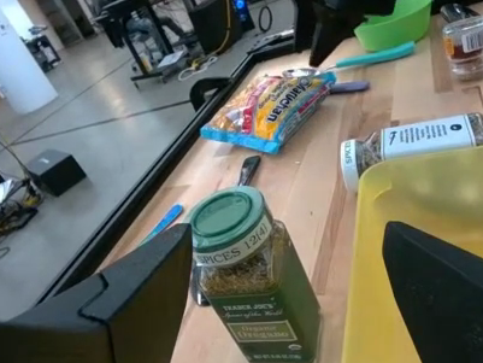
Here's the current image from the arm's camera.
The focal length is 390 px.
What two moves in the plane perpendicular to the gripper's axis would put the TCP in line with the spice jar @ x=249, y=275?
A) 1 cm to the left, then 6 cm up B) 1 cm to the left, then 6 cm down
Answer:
B
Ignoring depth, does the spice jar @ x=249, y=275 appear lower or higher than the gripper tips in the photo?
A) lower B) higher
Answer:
A
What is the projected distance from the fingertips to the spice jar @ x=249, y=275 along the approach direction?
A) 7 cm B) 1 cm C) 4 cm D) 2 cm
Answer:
A
